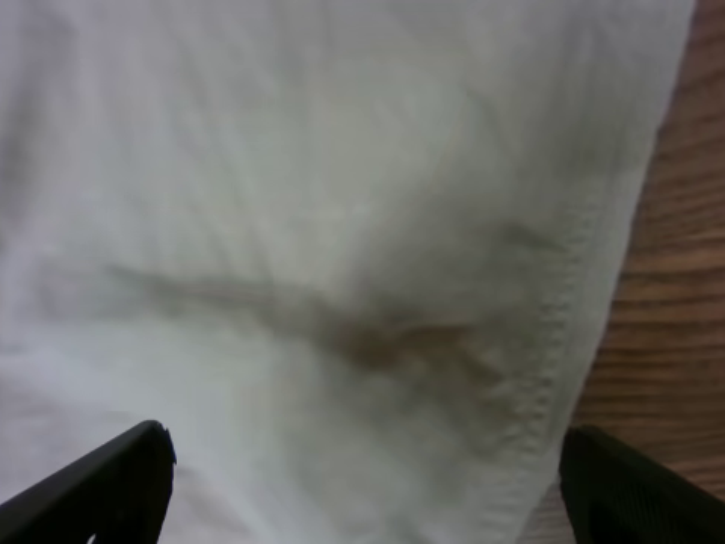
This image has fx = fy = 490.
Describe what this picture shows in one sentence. A wrinkled, pale fabric with a brownish mark or shadowed crease and a stitched edge lies on a brown wood-grain surface, with two dark gripper fingers at the bottom corners.
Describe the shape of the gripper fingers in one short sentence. They look like dark, angled wedges with blunt, rounded tips.
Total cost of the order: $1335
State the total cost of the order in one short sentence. The total cost of the order is $1335.
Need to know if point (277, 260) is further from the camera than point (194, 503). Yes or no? no
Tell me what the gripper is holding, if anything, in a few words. Nothing between the fingers.
